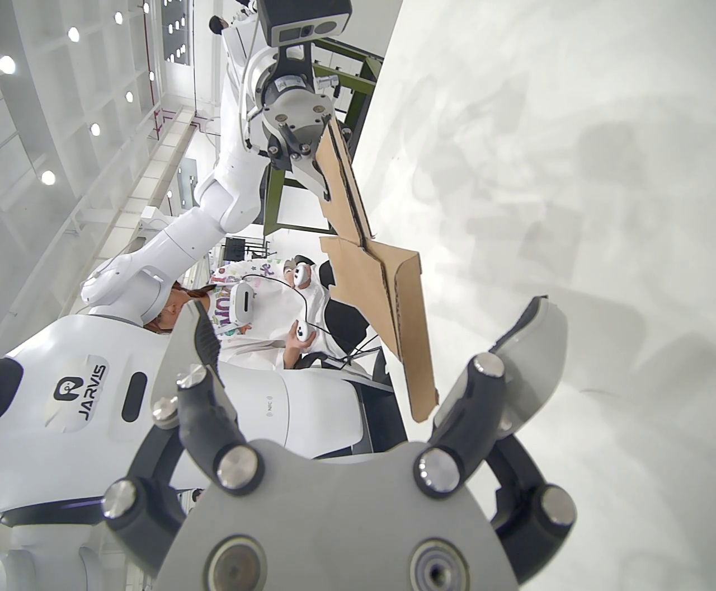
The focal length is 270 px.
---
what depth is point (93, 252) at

The estimated depth of point (93, 252) from the camera is 477.3 cm.

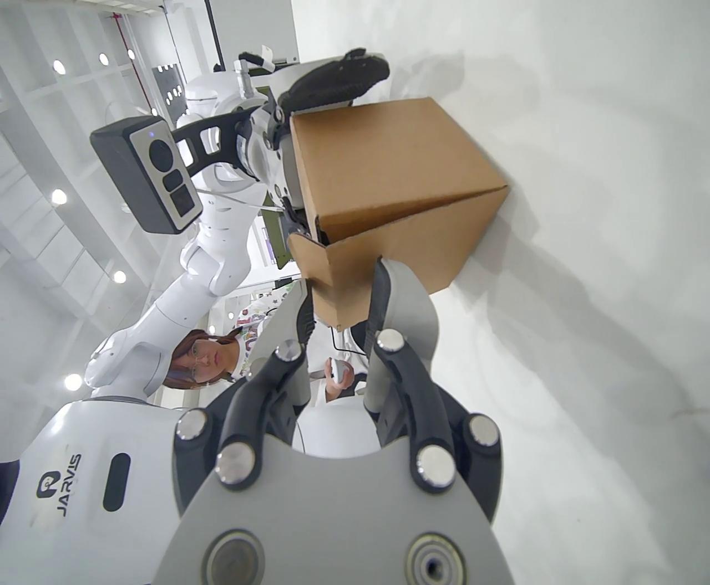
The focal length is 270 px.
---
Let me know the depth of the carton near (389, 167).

The distance between the lens and the carton near (389, 167) is 10.8 cm.

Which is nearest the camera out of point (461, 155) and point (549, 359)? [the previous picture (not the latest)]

Of point (461, 155) and point (549, 359), the shallower in depth is point (549, 359).

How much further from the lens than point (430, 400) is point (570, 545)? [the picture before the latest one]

Point (570, 545) is more remote from the camera than point (430, 400) by 6.2 cm.

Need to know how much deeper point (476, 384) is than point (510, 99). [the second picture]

From the viewpoint, point (476, 384) is farther than point (510, 99) by approximately 8.0 cm.

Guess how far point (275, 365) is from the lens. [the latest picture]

Point (275, 365) sits 7.9 cm from the camera.

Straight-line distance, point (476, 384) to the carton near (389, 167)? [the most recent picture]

The straight-line distance between point (476, 384) and the carton near (389, 167) is 15.3 cm.

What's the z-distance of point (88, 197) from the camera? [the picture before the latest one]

From where the picture was taken, point (88, 197) is about 469.9 cm away.

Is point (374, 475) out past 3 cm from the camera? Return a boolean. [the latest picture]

true

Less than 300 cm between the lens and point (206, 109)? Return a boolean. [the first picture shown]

false

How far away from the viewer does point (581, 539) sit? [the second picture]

The estimated depth of point (581, 539) from the camera is 10.6 cm.

